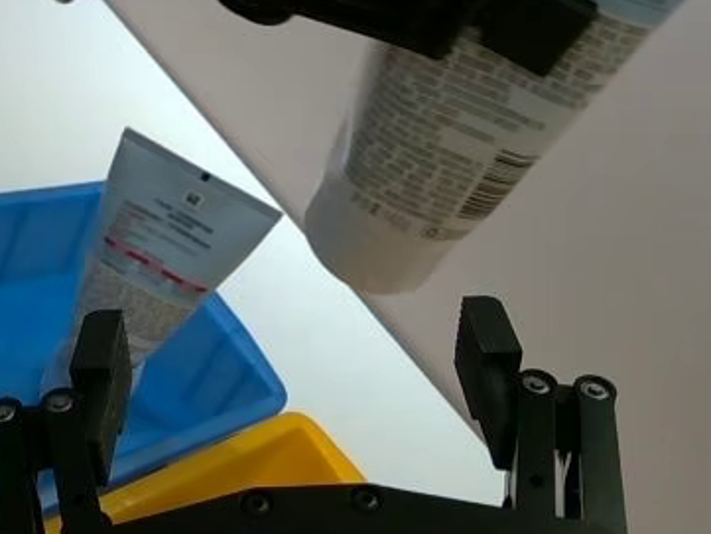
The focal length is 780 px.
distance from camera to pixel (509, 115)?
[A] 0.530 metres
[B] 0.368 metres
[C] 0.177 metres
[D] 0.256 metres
C
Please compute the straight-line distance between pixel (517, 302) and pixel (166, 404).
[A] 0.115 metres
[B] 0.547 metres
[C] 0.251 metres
C
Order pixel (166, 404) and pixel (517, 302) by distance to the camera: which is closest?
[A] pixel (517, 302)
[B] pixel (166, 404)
B
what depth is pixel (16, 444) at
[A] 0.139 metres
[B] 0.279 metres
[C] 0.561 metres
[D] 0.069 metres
A
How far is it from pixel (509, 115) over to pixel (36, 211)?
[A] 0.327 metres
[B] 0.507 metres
A
